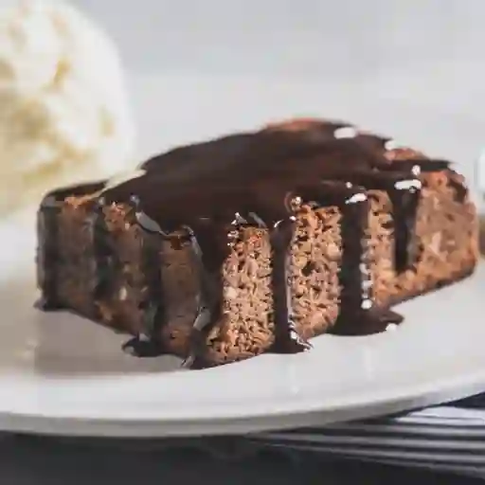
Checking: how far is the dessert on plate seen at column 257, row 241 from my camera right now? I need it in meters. It's roughly 0.348 m from the lens.
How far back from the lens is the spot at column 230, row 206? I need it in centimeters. The depth is 35.0 cm.
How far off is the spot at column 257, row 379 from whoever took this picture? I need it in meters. Maybe 0.338 m.
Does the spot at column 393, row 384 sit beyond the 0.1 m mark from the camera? yes
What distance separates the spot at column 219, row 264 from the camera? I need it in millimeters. Estimated at 344 mm.
